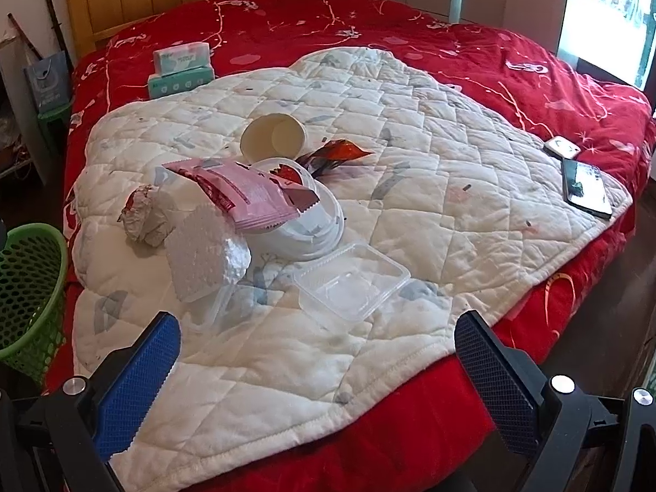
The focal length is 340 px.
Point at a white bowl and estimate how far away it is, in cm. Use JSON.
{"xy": [316, 230], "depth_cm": 30.5}
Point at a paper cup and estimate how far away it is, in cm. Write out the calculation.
Position in the image: (273, 138)
Edge pixels: (240, 140), (306, 133)
Span in pixels = √((306 − 240)² + (140 − 133)²) = 66 px
Physical span ≈ 7.9 cm
Distance from the camera = focal length × physical span / span in pixels = 340 × 7.9 / 66 = 40.7 cm
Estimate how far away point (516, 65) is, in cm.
92.3
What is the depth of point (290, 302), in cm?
25.6
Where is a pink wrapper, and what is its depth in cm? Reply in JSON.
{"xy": [244, 192], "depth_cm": 24.9}
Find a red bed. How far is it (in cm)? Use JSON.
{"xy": [453, 43], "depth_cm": 111.7}
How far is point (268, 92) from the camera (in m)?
0.625
